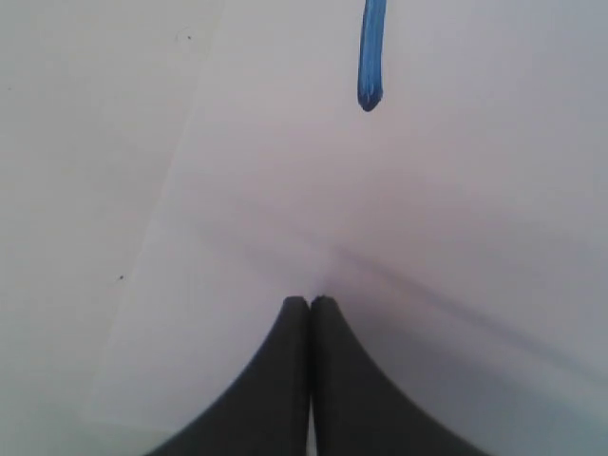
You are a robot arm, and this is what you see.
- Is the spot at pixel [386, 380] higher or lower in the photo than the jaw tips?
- lower
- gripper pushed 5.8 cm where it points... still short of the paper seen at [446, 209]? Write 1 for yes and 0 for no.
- 0
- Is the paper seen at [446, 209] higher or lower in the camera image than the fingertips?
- higher
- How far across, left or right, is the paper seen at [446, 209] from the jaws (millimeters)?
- right by 44 mm
